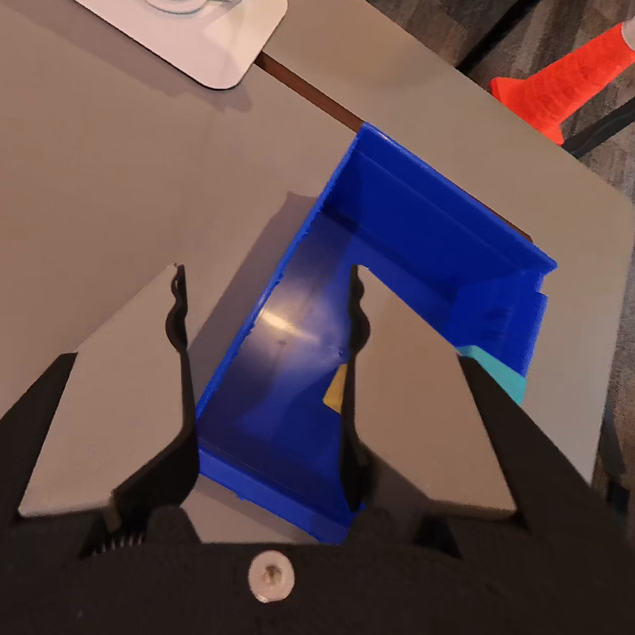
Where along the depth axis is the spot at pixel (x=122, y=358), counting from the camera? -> 8.5 cm.
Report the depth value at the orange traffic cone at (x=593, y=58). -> 146.3 cm.
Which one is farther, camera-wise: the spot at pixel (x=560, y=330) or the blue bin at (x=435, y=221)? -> The spot at pixel (x=560, y=330).
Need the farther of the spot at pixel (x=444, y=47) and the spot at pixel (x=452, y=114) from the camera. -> The spot at pixel (x=444, y=47).
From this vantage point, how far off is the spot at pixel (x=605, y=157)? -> 190.3 cm.
